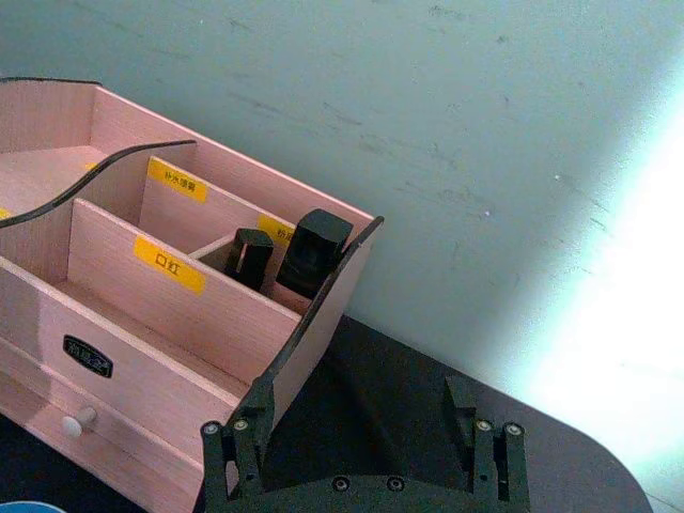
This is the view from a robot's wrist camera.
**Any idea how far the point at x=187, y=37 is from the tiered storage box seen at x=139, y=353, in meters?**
0.336 m

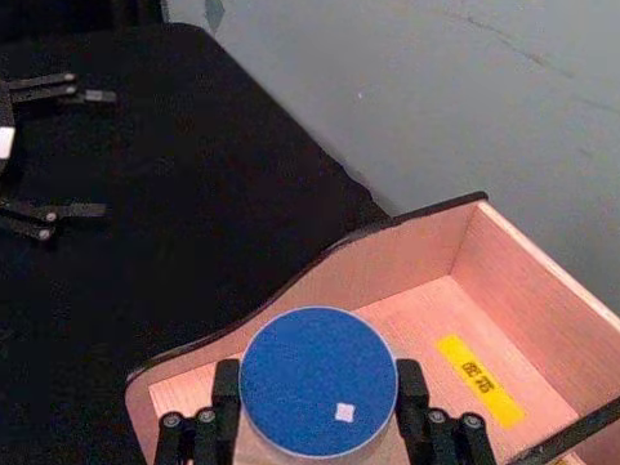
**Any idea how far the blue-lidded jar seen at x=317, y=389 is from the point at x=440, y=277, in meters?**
0.158 m

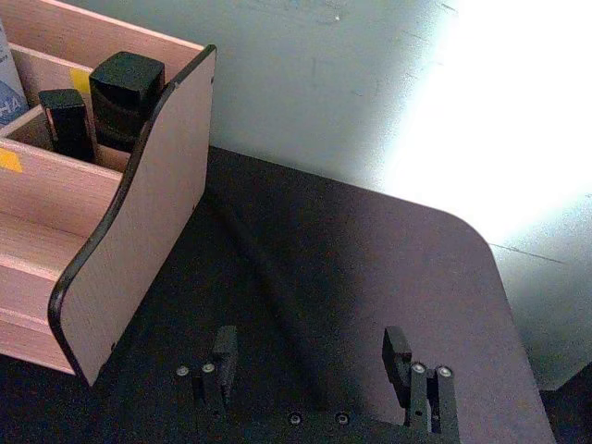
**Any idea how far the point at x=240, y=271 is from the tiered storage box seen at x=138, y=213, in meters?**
0.110 m

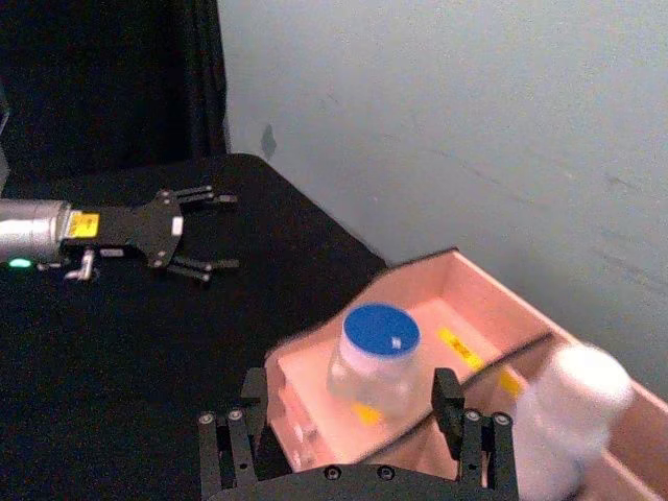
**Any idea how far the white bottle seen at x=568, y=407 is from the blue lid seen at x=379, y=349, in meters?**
0.102 m

